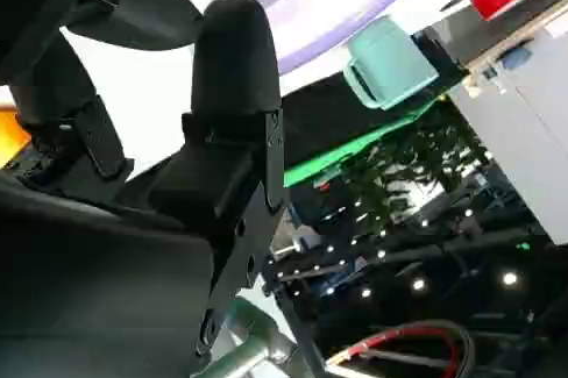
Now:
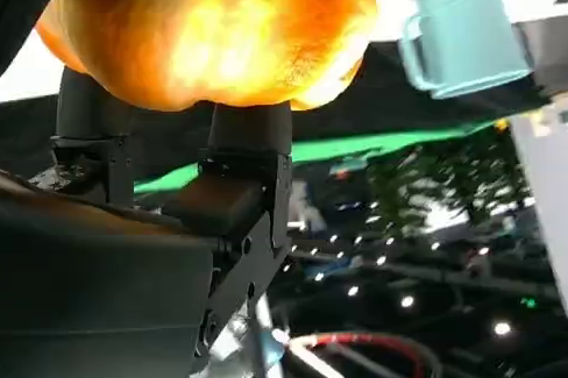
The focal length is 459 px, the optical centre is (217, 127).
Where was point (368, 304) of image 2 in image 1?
[384, 300]
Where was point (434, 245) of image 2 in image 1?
[424, 223]
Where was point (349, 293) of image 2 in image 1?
[364, 295]
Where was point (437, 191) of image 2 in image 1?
[408, 171]
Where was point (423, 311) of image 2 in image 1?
[436, 289]
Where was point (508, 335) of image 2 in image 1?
[516, 284]
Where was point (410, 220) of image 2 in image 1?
[394, 206]
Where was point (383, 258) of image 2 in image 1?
[383, 252]
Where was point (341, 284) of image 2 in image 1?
[353, 289]
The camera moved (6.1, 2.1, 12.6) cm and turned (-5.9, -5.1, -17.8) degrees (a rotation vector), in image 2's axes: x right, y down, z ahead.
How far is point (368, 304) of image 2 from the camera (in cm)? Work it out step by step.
Same point in image 1: (384, 300)
Lens distortion: small
Without the rotation = (384, 300) rotated by (5.9, 5.1, 17.8) degrees = (370, 301)
Disparity in y = 301 − 304 = -3 px, too small to triangulate
Depth ≈ 426.5 cm
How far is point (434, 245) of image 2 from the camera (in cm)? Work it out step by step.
Same point in image 1: (424, 223)
Lens distortion: small
Without the rotation = (424, 223) rotated by (5.9, 5.1, 17.8) degrees = (436, 244)
Disparity in x = 436 − 434 = 2 px, too small to triangulate
Depth ≈ 402.3 cm
